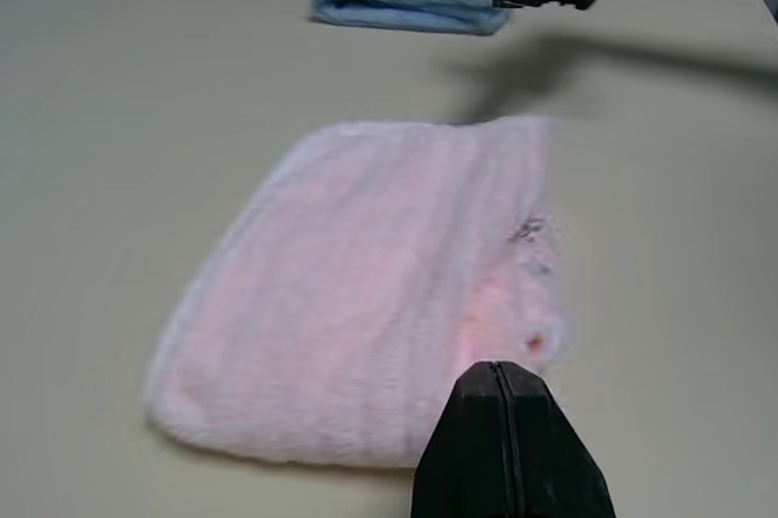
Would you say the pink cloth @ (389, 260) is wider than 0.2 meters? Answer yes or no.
No.
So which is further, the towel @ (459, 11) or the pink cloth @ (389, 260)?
The towel.
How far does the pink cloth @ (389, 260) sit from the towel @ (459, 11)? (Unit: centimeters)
Somewhere around 34.3 centimeters.
